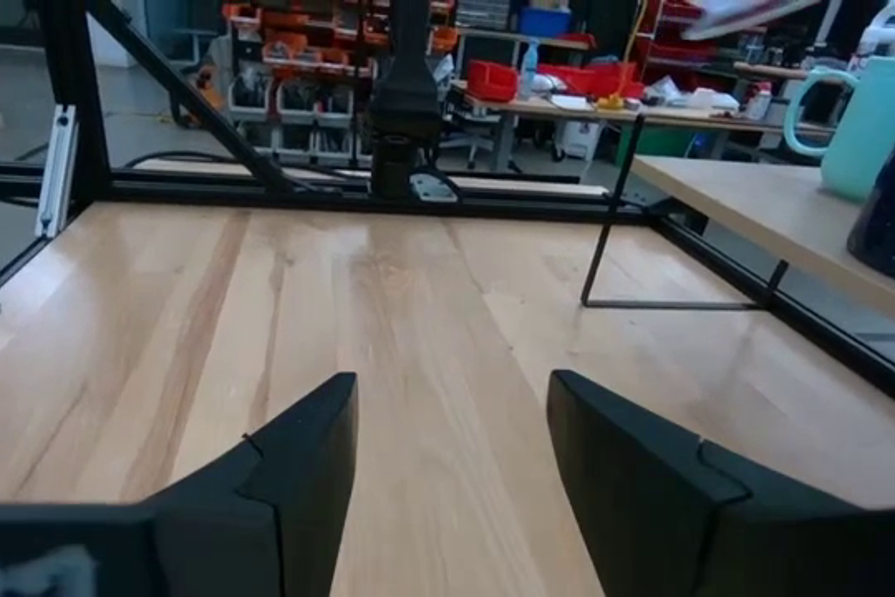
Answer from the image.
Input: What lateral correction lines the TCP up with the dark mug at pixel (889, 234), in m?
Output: Right by 0.225 meters.
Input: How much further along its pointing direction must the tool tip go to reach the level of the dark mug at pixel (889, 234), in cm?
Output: Around 15.5 centimeters.
